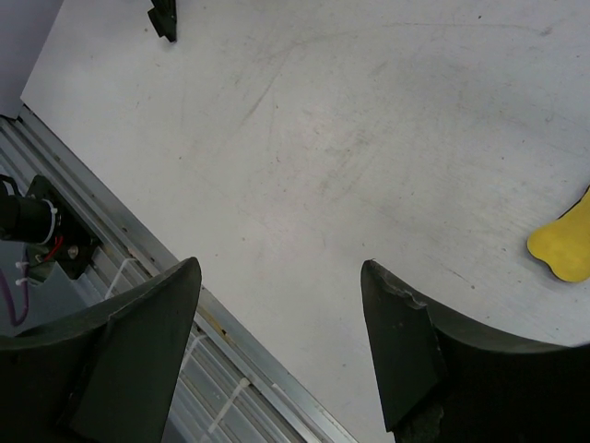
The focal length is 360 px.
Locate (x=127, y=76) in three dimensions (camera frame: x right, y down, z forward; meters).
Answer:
(-0.235, -0.212, 0.502)

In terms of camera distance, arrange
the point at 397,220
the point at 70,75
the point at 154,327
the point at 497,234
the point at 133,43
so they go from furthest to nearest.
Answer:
the point at 70,75 > the point at 133,43 > the point at 397,220 > the point at 497,234 > the point at 154,327

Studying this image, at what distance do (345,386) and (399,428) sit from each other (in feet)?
0.72

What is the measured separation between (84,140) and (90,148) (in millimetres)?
23

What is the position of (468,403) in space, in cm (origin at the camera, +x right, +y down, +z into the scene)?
(2.9, 3.0, 6.1)

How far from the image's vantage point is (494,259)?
0.862 ft

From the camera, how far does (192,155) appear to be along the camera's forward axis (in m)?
0.42

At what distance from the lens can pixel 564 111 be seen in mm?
255

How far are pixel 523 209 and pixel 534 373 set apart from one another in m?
0.25

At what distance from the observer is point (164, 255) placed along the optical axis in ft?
1.40

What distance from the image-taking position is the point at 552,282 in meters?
0.24

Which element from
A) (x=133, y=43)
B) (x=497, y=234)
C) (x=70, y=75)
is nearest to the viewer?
(x=497, y=234)

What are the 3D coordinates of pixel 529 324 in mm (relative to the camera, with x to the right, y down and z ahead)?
(163, 67, 248)

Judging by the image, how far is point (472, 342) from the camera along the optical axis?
0.07m

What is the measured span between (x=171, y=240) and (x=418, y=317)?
1.238 feet

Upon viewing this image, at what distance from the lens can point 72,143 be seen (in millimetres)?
548

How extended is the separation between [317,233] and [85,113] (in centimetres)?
43.7

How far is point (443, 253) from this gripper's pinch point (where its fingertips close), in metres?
0.18

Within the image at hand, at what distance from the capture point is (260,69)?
1.282 feet

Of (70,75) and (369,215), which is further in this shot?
(70,75)

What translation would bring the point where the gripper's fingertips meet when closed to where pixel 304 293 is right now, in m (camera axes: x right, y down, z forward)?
(0.015, 0.045, 0.182)

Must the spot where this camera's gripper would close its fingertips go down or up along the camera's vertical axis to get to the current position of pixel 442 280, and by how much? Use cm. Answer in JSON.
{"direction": "down", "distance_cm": 2.4}

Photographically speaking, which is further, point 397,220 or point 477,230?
point 397,220

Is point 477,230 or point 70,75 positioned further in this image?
point 70,75

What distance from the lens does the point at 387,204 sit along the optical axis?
306 mm

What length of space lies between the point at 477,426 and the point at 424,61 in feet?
1.02

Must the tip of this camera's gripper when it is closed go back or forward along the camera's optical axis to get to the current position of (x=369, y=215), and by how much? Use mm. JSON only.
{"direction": "forward", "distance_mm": 162}
